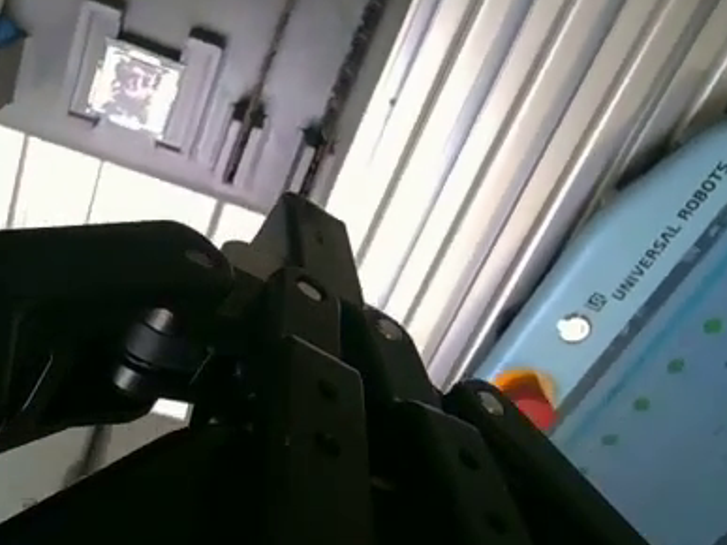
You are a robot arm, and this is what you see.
Estimate the distance between the camera and point (4, 365). [centimetres]
=> around 7 centimetres
How far does point (605, 416) lie from the point of view of this shot (centimetres)?
=> around 42 centimetres
closer one? point (235, 10) / point (342, 316)
=> point (342, 316)
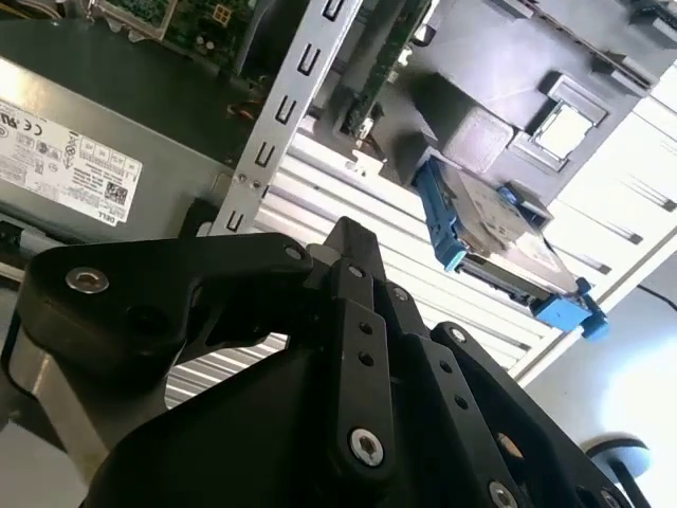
Estimate the distance between the camera and point (627, 123). [centimetres]
=> around 34 centimetres
How far does point (420, 222) lie from the point of view of this shot (centimetres)?
=> around 39 centimetres
closer one? point (616, 28) / point (120, 280)
=> point (120, 280)
